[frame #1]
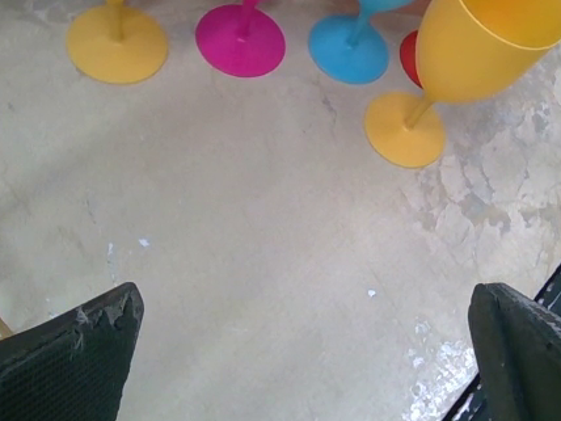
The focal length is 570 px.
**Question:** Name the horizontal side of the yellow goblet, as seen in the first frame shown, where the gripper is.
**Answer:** left

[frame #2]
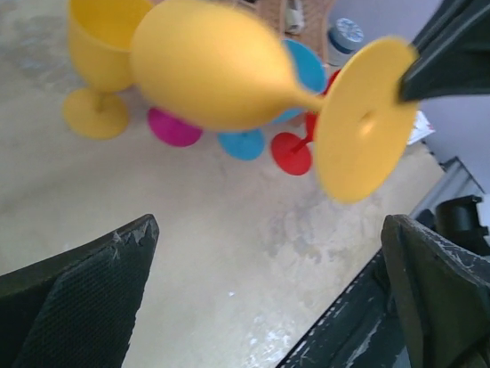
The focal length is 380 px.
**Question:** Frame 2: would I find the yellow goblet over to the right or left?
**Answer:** left

